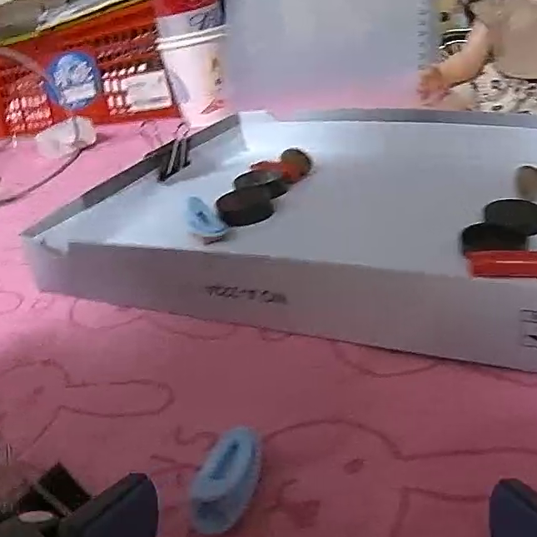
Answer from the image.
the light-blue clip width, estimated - 1.8 cm
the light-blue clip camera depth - 17.3 cm
